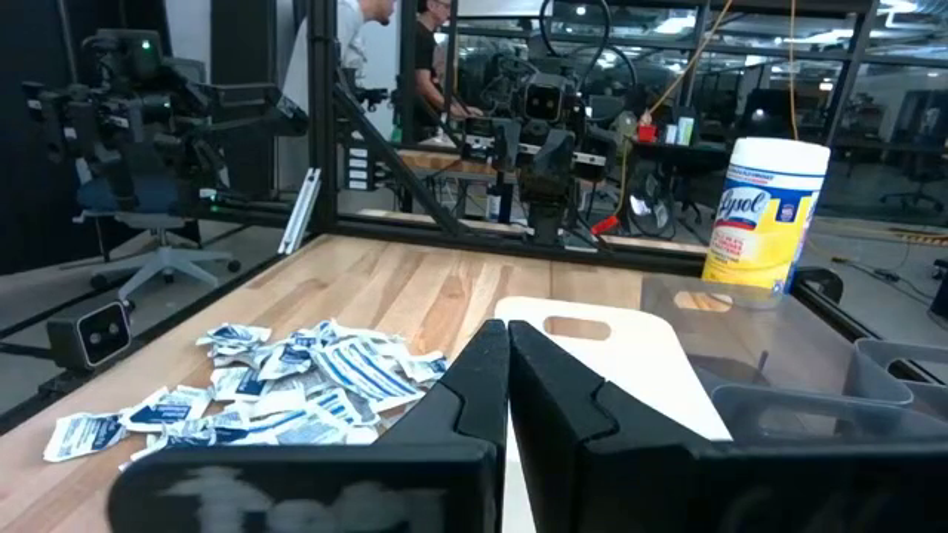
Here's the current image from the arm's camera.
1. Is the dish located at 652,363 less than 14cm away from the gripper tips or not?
No.
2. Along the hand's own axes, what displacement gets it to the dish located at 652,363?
12.1cm right, then 13.5cm down, then 21.0cm forward.
